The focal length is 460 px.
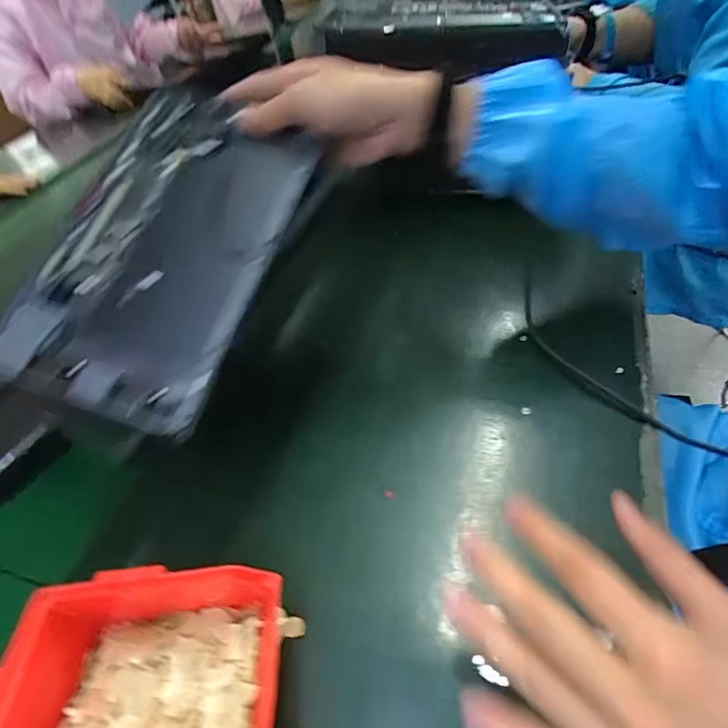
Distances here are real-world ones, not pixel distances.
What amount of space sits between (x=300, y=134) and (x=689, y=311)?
73.6 cm

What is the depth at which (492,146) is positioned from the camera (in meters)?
0.311

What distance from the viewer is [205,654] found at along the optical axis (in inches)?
11.26

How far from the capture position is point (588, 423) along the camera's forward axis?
13.96 inches

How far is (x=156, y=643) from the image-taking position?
11.66 inches

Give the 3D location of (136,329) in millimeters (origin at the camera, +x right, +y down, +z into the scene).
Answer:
(-151, -25, 319)

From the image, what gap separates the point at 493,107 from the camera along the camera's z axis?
0.303 meters

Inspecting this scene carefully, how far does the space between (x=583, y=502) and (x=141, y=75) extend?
1.620 meters

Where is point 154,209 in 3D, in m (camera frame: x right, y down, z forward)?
(-0.156, -0.118, 0.348)

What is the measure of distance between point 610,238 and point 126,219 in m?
0.382

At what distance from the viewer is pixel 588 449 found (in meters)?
0.339

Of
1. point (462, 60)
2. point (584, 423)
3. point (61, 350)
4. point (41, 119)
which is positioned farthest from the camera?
point (41, 119)

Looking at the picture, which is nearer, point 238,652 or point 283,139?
point 238,652

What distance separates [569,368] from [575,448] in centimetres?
7.0

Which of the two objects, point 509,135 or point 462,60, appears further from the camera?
point 462,60

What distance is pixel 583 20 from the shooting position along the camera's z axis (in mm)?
677

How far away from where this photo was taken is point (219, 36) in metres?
1.343

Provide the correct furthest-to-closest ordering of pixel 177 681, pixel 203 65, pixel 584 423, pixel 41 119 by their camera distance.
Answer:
pixel 203 65
pixel 41 119
pixel 584 423
pixel 177 681

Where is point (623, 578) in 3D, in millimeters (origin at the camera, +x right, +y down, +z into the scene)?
(111, 91, 193)

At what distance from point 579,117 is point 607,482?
0.856ft

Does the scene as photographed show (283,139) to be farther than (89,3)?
No

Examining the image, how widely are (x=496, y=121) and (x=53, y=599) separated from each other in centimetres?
40.2

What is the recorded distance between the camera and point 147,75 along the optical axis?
1343 millimetres
